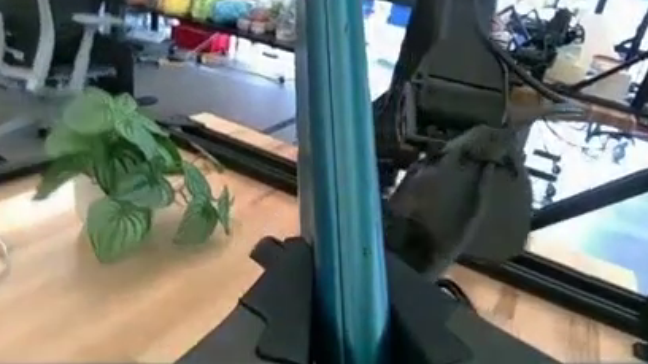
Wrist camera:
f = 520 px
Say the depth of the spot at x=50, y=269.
Approx. 500 millimetres.

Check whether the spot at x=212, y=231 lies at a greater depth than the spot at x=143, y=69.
No.

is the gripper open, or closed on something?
Closed on something

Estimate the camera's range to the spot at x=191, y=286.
Approx. 529 millimetres.

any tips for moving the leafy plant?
Hold it low down by its base and keep the jaws clear of the leaves so they don't tear.

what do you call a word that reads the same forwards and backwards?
A palindrome

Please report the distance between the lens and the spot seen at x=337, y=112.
Approx. 90 millimetres.

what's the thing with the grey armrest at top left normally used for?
Sitting on

